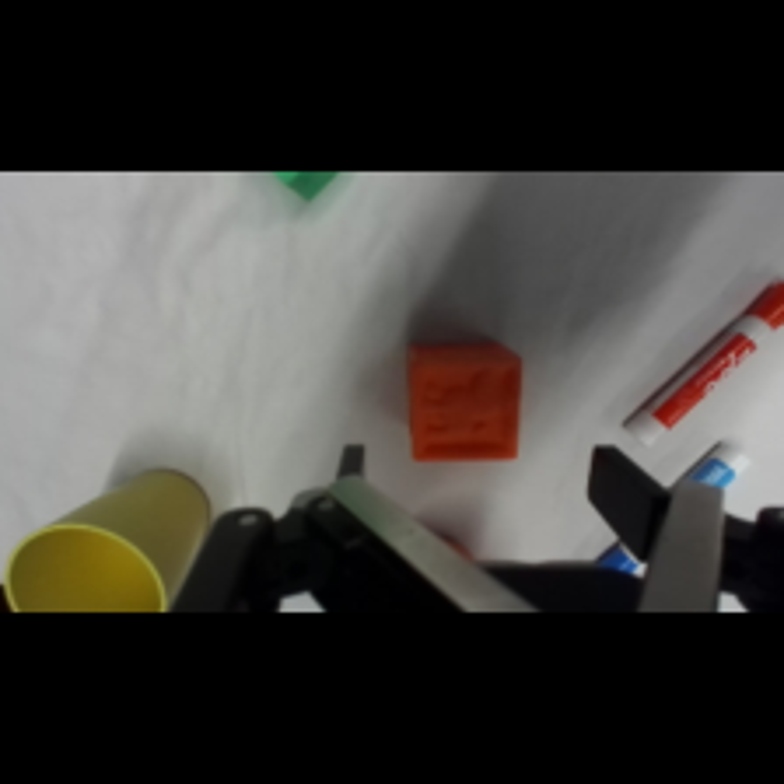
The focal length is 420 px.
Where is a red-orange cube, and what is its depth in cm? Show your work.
Pixel: (463, 400)
Endpoints: (411, 400), (519, 400)
Apparent size = 519 - 411 = 108 px
Real size ≈ 5.7 cm
Distance = focal length × real size / apparent size = 420 × 5.7 / 108 = 22.2 cm
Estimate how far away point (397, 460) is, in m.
0.285
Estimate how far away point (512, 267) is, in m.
0.251
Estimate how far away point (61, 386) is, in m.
0.271
